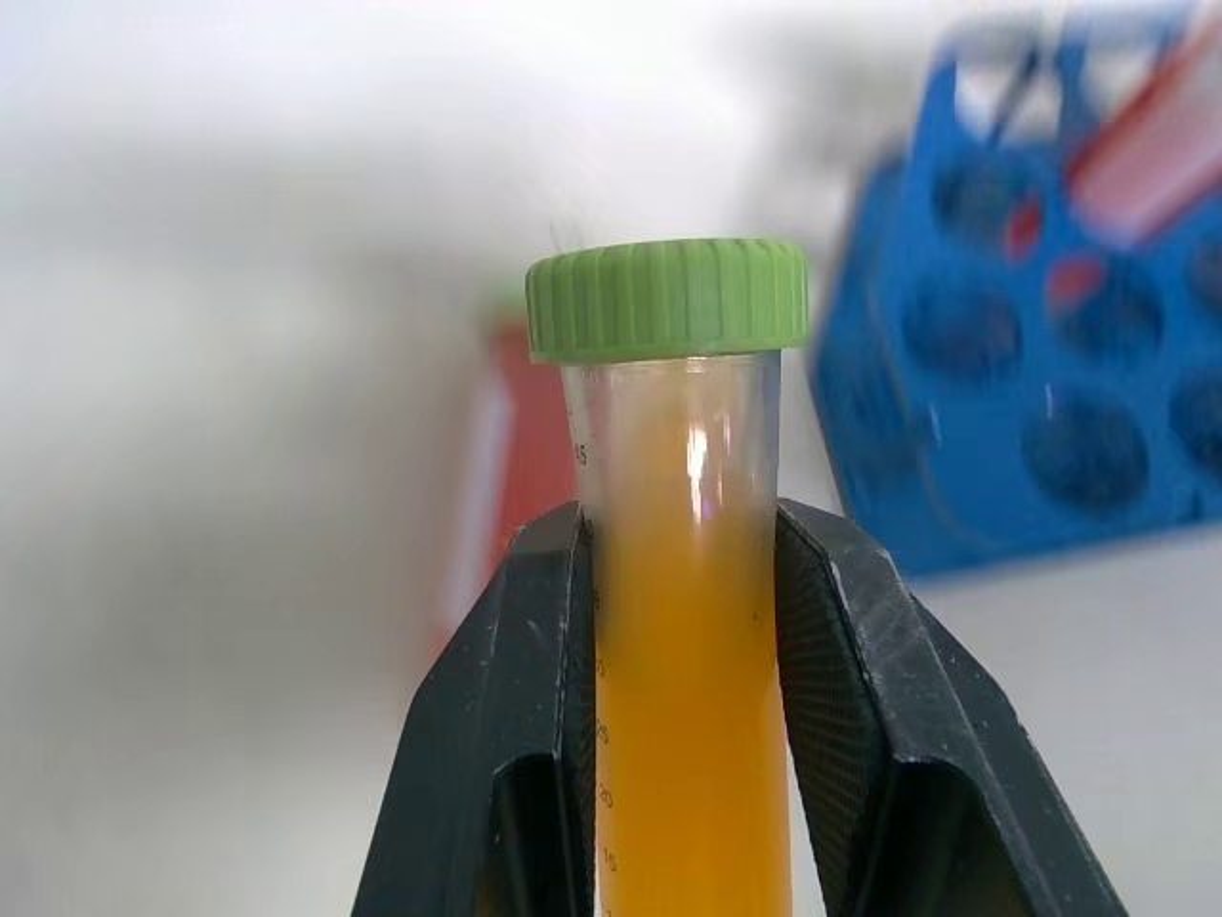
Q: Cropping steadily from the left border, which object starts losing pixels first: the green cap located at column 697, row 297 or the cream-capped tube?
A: the green cap
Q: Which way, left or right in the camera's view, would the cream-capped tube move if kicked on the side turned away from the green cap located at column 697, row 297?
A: left
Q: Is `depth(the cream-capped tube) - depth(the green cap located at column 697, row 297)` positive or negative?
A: positive
